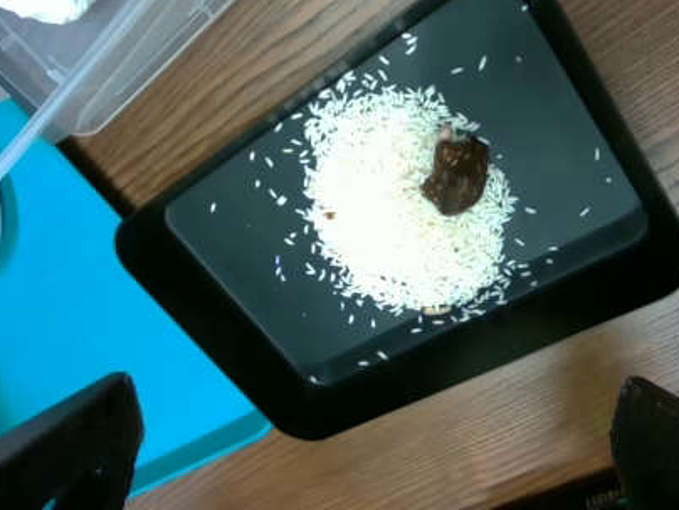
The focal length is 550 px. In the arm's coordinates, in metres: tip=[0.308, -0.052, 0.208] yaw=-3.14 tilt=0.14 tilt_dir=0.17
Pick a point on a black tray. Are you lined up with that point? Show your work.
Black tray: at (328, 372)
Going straight down, the gripper lands at: (433, 95)
Offset right in the image ≈ -0.062 m
Offset up in the image ≈ -0.200 m
Image right, in the arm's axes = (cos(yaw), sin(yaw)) = (cos(-3.14), sin(-3.14)) = (-1.000, -0.002)
Image up, in the arm's axes = (-sin(yaw), cos(yaw)) = (0.002, -1.000)
Move = offset right · image right + offset up · image up = -0.062 · (-1.000, -0.002) + (-0.200) · (0.002, -1.000) = (0.062, 0.200) m
New position = tip + move = (0.308, -0.052) + (0.062, 0.200) = (0.370, 0.148) m
Length of the move = √(0.062² + 0.200²) = 0.209 m
Lined up (within 0.02 m)? 0.209 ≥ 0.02, so no
